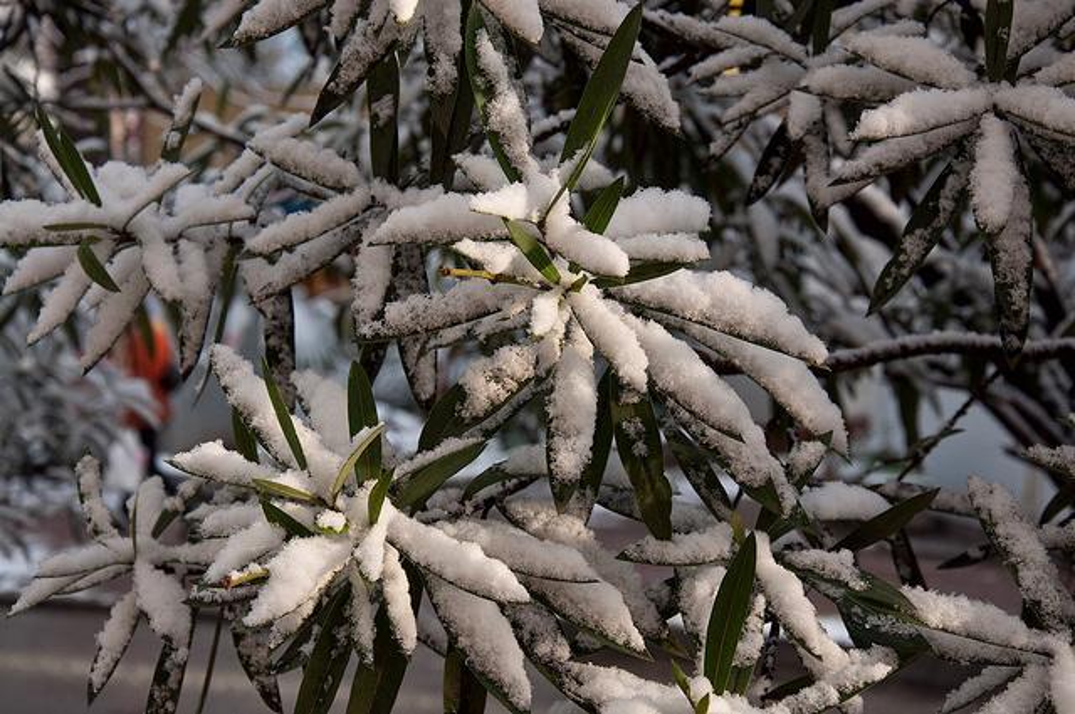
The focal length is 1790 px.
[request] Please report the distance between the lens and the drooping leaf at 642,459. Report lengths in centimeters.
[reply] roughly 90.8 cm
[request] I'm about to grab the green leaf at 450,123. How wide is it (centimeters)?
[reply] roughly 2.2 cm
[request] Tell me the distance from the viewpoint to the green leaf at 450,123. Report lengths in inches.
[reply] roughly 39.1 in
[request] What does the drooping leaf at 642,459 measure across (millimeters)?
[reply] roughly 21 mm
